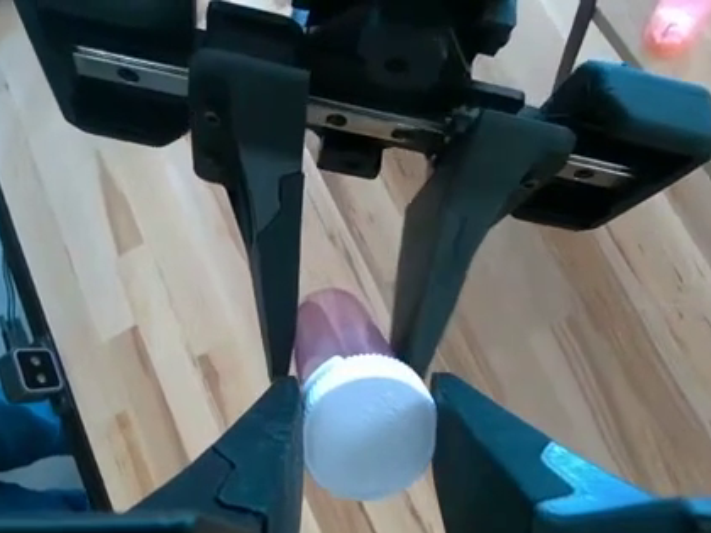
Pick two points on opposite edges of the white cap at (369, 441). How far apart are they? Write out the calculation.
True size ≈ 2.9 cm
Endpoints: (369, 354), (369, 500)
Apparent size = 500 - 354 = 146 px
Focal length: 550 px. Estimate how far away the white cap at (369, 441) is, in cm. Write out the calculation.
Distance = focal length × true size / apparent size = 550 × 2.9 / 146 = 10.9 cm
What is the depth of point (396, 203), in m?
0.462
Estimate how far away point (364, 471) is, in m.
0.103
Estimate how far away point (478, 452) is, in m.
0.075
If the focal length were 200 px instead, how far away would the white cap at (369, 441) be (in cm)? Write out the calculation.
Distance = focal length × true size / apparent size = 200 × 2.9 / 146 = 4.0 cm
